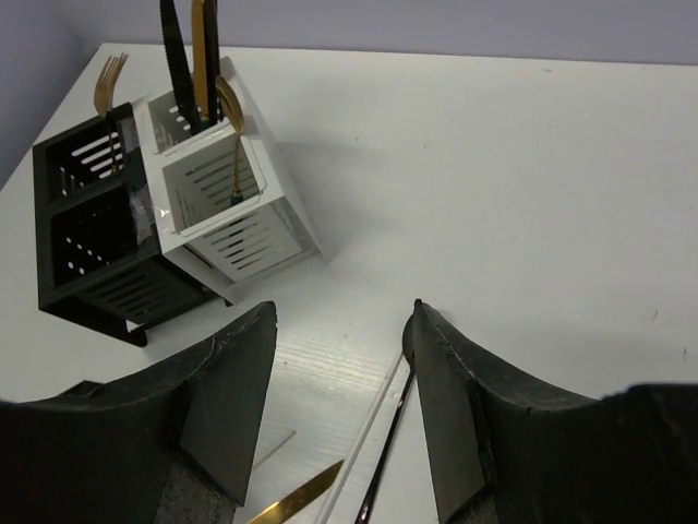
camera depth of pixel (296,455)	0.37 metres
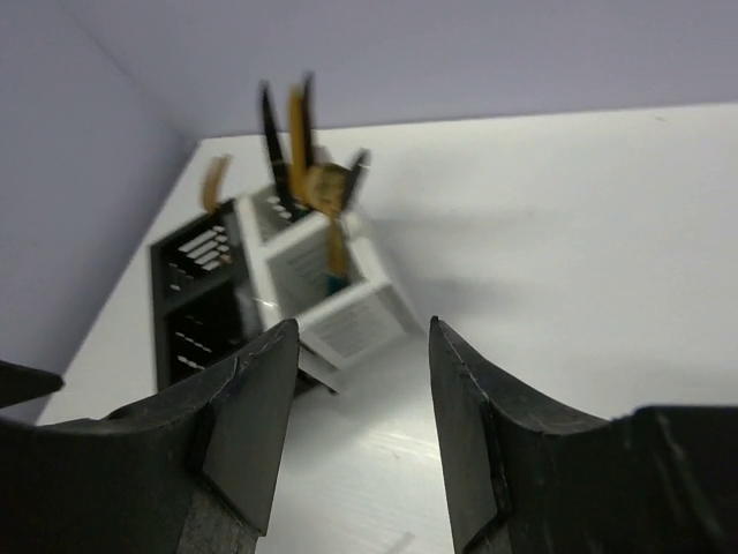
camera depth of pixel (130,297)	0.66 metres
